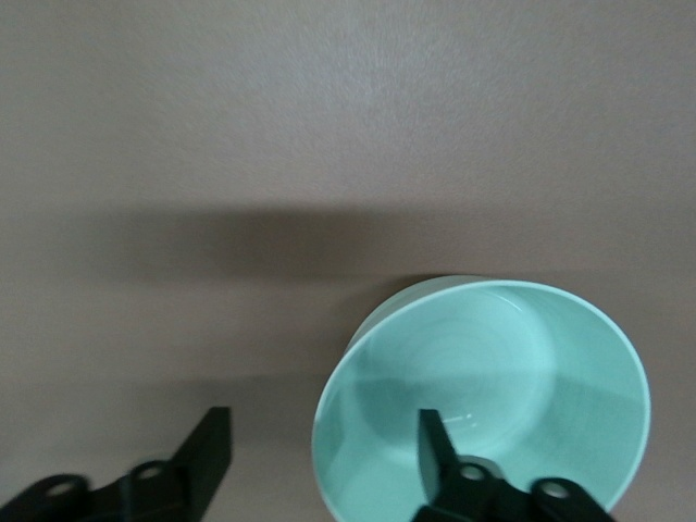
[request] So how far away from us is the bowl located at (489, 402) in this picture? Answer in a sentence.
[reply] Judging by eye, the bowl located at (489, 402) is 7.8 in from the camera.
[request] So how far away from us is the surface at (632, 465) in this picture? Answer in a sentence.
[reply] Judging by eye, the surface at (632, 465) is 6.0 in from the camera.
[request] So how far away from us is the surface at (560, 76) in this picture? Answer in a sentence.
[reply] Judging by eye, the surface at (560, 76) is 6.4 in from the camera.
